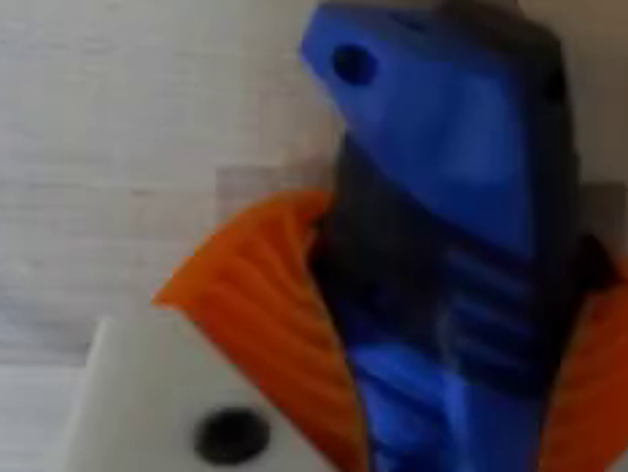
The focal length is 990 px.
How far from the camera would you say the surface at (432, 214) is (m)?
0.174

Guess how far the surface at (464, 246) is from the lens. Answer in m.
0.174

what is distance of the surface at (138, 130) to the camera
Answer in m.
0.197

Depth to the surface at (238, 403), please. Answer in m.
0.159

Find the distance between the surface at (413, 430) and the camera. Answer in m.
0.188

